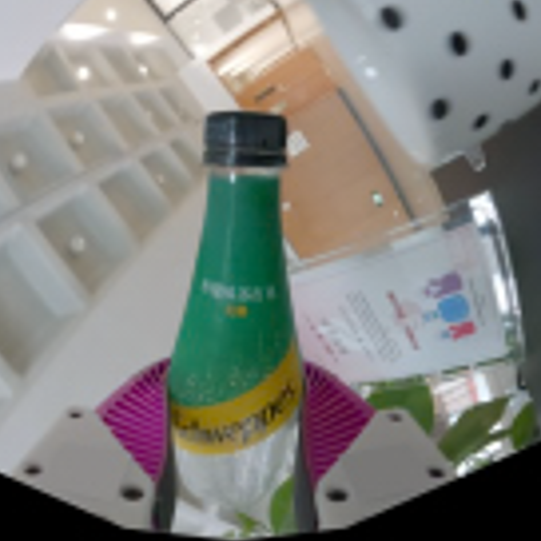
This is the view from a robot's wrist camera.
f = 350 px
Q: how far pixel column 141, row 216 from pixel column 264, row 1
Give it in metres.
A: 5.166 metres.
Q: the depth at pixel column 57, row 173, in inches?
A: 125.8 inches.
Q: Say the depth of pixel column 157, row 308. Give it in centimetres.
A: 345.9 centimetres.
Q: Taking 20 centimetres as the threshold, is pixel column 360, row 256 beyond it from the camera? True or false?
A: True.
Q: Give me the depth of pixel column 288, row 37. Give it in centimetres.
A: 586.4 centimetres.
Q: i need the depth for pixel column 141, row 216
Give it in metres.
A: 4.281 metres.
